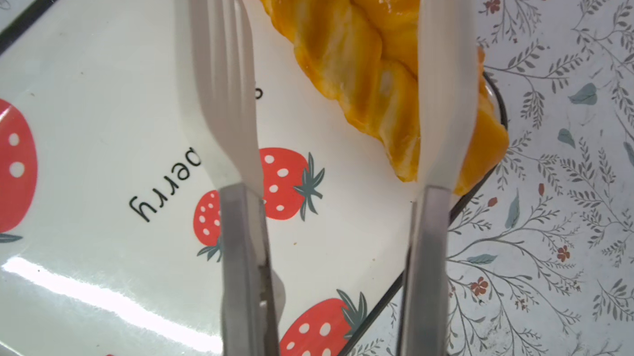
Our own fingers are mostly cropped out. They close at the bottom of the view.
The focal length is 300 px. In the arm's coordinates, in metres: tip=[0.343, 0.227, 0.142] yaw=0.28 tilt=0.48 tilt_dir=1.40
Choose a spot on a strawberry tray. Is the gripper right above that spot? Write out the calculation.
Strawberry tray: at (87, 113)
Spot straight below the gripper: (299, 250)
Gap right in the image ~ -0.126 m
Gap up in the image ~ 0.083 m
Image right, in the arm's axes = (cos(yaw), sin(yaw)) = (cos(0.28), sin(0.28)) = (0.961, 0.276)
Image up, in the arm's axes = (-sin(yaw), cos(yaw)) = (-0.276, 0.961)
Move = gap right * image right + gap up * image up = -0.126 * (0.961, 0.276) + 0.083 * (-0.276, 0.961) = (-0.144, 0.045) m
New position = tip + move = (0.343, 0.227) + (-0.144, 0.045) = (0.199, 0.272) m
Distance to move = sqrt((-0.144)**2 + 0.045**2) = 0.151 m
Lined up (within 0.02 m)? 0.151 >= 0.02, so no
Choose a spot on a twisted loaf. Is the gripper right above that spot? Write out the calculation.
Twisted loaf: at (343, 23)
Spot straight below the gripper: (299, 250)
Gap right in the image ~ 0.019 m
Gap up in the image ~ 0.133 m
Image right, in the arm's axes = (cos(yaw), sin(yaw)) = (cos(0.28), sin(0.28)) = (0.961, 0.276)
Image up, in the arm's axes = (-sin(yaw), cos(yaw)) = (-0.276, 0.961)
Move = gap right * image right + gap up * image up = 0.019 * (0.961, 0.276) + 0.133 * (-0.276, 0.961) = (-0.018, 0.133) m
New position = tip + move = (0.343, 0.227) + (-0.018, 0.133) = (0.325, 0.360) m
Distance to move = sqrt((-0.018)**2 + 0.133**2) = 0.134 m
Lined up (within 0.02 m)? 0.134 >= 0.02, so no
